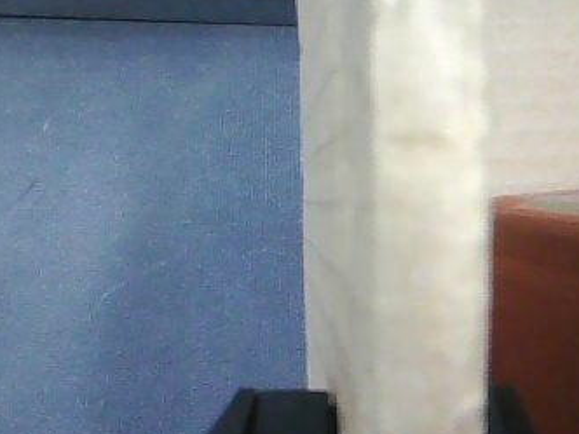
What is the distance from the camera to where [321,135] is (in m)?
0.13

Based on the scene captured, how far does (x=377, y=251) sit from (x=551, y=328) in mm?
112

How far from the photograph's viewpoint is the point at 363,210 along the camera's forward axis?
88mm

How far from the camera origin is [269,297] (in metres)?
0.58

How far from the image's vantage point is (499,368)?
8.35 inches

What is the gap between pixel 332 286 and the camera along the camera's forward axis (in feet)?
0.38

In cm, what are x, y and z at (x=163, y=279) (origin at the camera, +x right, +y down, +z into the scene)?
(-8.5, 4.3, 59.3)

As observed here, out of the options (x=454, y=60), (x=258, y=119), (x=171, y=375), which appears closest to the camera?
(x=454, y=60)

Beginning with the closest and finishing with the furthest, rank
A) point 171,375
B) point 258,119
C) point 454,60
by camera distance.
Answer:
point 454,60
point 171,375
point 258,119

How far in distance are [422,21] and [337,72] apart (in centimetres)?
2.9

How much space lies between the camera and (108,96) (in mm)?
710

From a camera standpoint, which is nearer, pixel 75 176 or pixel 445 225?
pixel 445 225

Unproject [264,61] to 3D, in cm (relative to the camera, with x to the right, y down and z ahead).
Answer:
(-2.2, -13.4, 73.7)

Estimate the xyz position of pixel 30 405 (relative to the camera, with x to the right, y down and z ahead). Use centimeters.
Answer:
(-15.3, 11.2, 52.8)

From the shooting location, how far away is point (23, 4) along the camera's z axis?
2.420 feet

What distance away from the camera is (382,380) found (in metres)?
0.08

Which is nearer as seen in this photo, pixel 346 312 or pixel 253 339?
pixel 346 312

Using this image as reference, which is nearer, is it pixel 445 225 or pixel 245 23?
pixel 445 225

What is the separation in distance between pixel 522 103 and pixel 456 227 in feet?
0.62

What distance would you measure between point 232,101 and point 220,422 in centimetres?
61.7

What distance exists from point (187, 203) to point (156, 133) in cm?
8.0

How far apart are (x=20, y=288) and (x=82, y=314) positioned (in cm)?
4.7

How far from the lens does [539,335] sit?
0.19m
